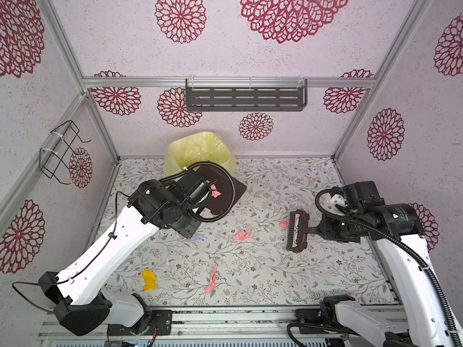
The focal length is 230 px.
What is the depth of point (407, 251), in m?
0.416
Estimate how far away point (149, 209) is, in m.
0.414
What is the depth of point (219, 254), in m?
0.909
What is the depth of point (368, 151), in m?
1.033
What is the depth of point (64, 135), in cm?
81.0
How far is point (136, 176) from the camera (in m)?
1.158
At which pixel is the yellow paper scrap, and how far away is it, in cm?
(150, 279), 83.4 cm
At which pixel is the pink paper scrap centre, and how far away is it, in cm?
(244, 235), 94.6 cm
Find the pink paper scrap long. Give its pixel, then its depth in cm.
(209, 289), 81.4 cm
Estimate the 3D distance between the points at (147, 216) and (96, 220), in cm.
77.5
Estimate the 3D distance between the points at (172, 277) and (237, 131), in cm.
73.0
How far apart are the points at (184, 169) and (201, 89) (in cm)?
56.6
